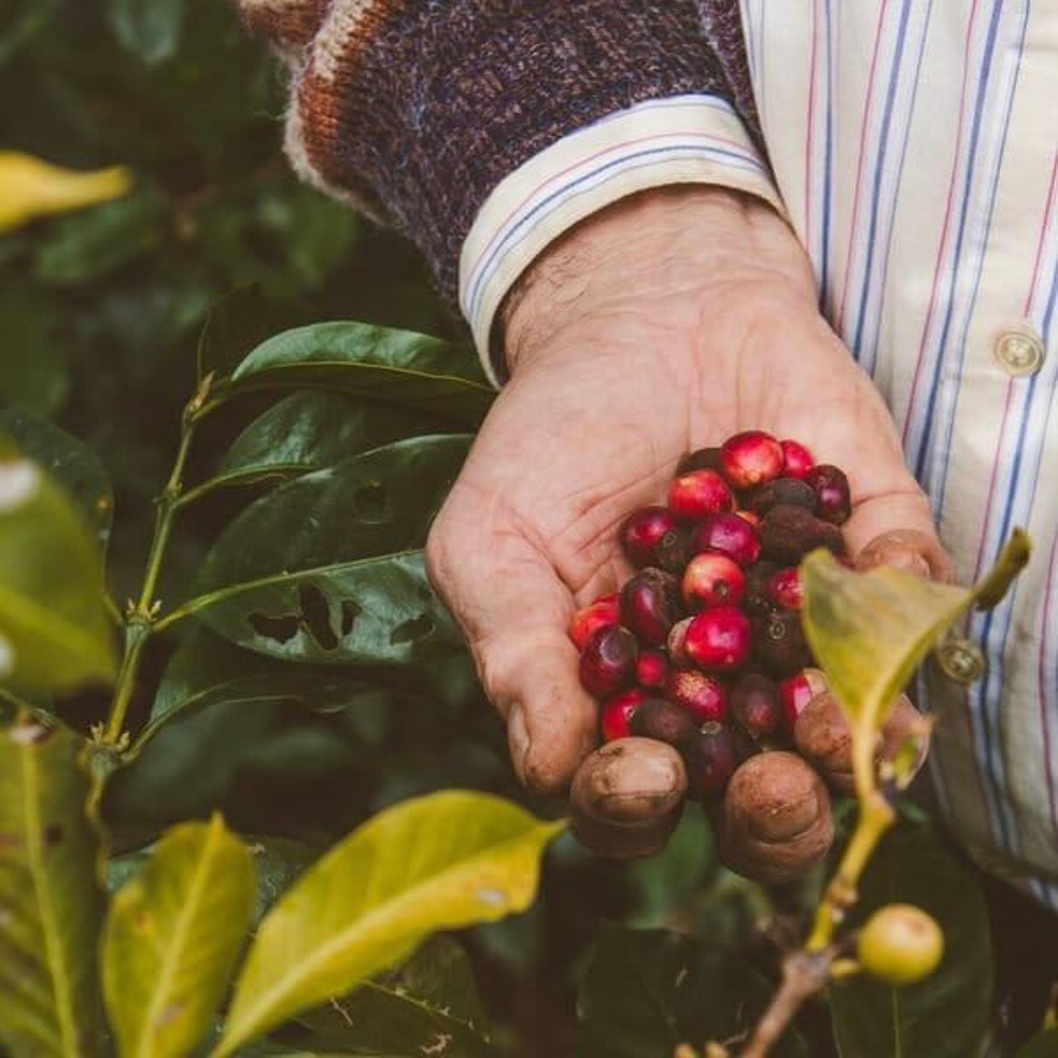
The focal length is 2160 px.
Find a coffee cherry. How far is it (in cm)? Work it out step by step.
Position in the image: (900, 944)
Endpoints: (857, 947), (942, 940)
Apparent span = sqrt((942 - 857)**2 + (947 - 940)**2) = 85 px
Physical span ~ 1.3 cm
Depth = focal length * physical span / apparent span = 2160 * 1.3 / 85 = 33.0 cm
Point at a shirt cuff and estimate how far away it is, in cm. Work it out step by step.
Position in the image: (600, 184)
Endpoints: (459, 272), (734, 113)
Apparent span = sqrt((734 - 459)**2 + (272 - 113)**2) = 318 px
Physical span ~ 8.9 cm
Depth = focal length * physical span / apparent span = 2160 * 8.9 / 318 = 60.5 cm
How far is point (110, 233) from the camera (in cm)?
80.5
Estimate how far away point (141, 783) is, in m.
0.718
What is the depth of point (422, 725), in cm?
78.2
